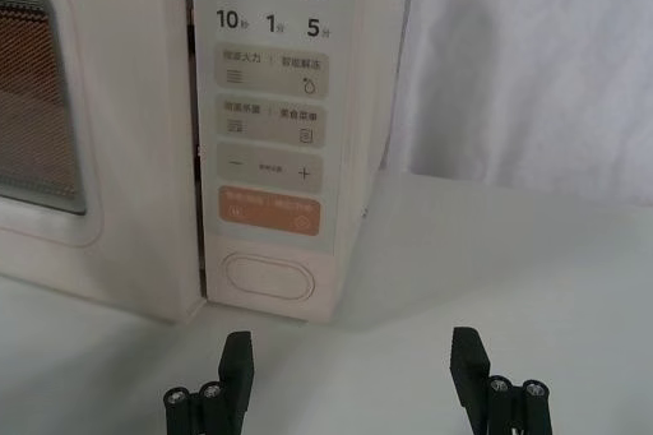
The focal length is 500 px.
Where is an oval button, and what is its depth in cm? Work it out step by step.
Location: (269, 277)
Edges: (222, 265), (313, 287)
Size in pixels = √((313 - 222)² + (287 - 265)²) = 94 px
Real size ≈ 5.8 cm
Distance = focal length × real size / size in pixels = 500 × 5.8 / 94 = 30.9 cm
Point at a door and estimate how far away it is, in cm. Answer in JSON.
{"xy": [111, 60], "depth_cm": 26.0}
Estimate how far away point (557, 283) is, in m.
0.390
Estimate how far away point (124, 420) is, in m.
0.259
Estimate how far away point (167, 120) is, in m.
0.265
